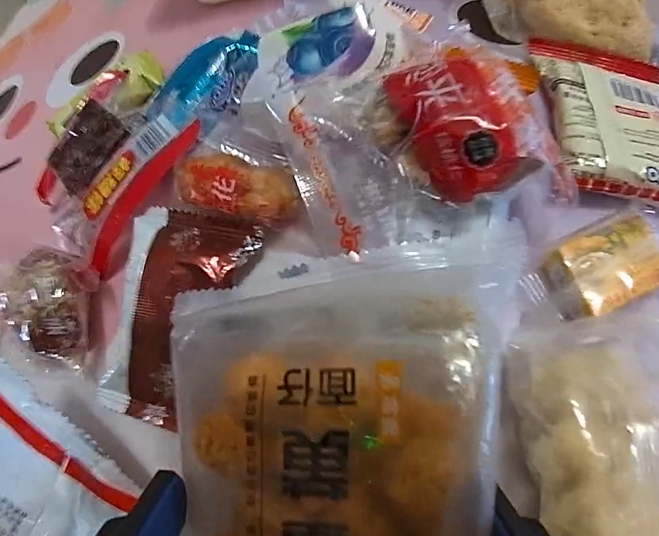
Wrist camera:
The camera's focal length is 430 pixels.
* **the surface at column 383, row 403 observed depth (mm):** 85
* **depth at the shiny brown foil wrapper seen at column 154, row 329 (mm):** 138
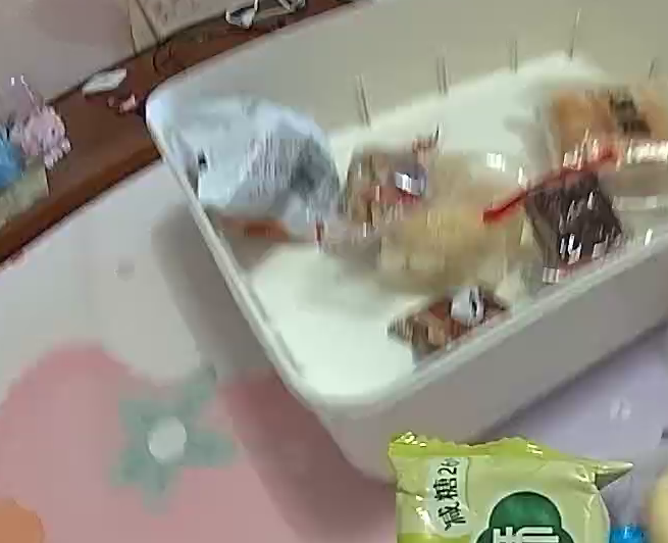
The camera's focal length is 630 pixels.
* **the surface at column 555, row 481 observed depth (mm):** 102
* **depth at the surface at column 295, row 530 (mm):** 246
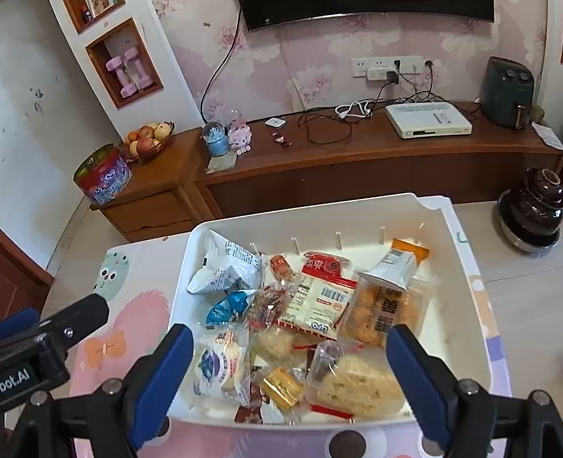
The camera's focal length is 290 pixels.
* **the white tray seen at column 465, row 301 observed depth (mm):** 226
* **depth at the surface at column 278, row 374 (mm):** 259
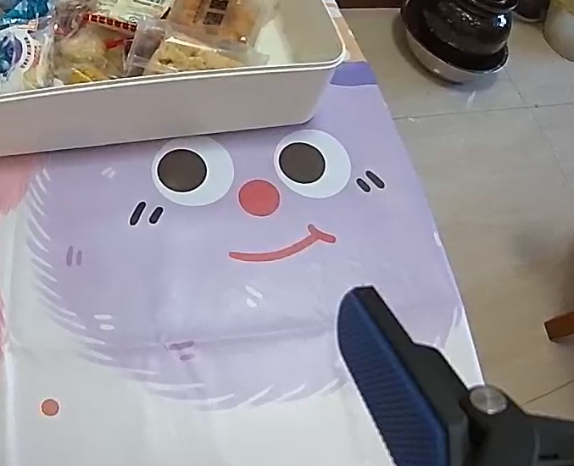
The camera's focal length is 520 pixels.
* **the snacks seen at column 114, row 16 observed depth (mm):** 397
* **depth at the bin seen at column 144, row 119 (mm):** 374
